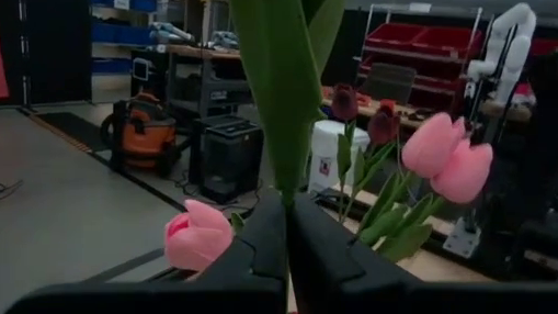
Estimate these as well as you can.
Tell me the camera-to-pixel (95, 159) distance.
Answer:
About 2.97 m from the camera.
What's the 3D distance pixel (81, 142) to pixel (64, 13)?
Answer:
About 2.01 m.
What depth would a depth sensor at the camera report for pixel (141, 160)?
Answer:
Roughly 2.86 m.
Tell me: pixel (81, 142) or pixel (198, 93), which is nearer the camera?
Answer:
I'd say pixel (81, 142).
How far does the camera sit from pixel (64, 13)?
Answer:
Looks like 4.18 m.
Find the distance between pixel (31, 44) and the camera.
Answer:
I'd say 3.98 m.
